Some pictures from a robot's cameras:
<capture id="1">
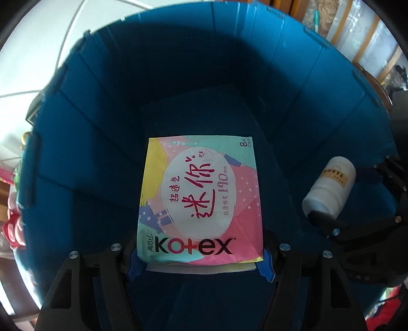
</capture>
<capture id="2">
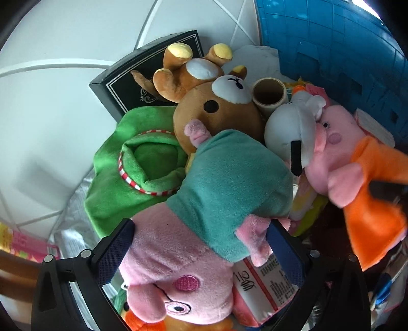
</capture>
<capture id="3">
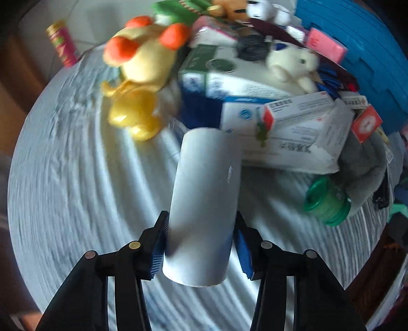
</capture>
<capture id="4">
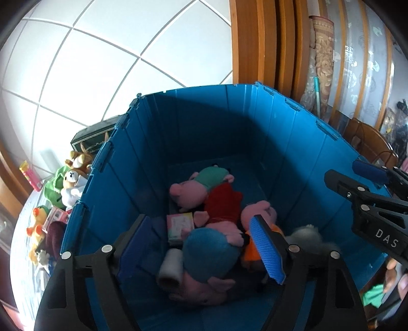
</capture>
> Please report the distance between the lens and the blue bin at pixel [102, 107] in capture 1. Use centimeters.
22.7 centimeters
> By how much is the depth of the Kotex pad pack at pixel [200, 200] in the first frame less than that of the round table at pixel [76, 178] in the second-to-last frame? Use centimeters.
6.3 centimeters
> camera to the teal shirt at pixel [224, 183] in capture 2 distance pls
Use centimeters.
9.5 centimeters
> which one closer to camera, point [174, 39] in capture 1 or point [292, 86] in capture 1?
Point [292, 86] in capture 1
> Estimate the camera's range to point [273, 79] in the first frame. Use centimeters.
26.2 centimeters
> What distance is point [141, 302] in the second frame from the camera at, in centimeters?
7.3 centimeters
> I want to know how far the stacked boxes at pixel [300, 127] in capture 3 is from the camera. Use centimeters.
10.9 centimeters
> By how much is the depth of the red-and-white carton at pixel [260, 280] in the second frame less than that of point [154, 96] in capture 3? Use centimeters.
3.9 centimeters
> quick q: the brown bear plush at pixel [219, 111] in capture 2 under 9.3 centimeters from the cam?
Nope
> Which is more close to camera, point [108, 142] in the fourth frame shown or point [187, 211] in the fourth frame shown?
Point [108, 142] in the fourth frame shown
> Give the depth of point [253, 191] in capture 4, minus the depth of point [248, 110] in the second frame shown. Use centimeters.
35.8 centimeters
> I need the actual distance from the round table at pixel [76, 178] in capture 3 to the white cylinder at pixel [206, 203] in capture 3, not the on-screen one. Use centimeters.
17.1 centimeters
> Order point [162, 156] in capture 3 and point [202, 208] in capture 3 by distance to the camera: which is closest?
Point [202, 208] in capture 3
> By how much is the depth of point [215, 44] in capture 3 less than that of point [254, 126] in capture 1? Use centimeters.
21.6 centimeters
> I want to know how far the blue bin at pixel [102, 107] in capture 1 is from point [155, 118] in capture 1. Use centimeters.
18.6 centimeters
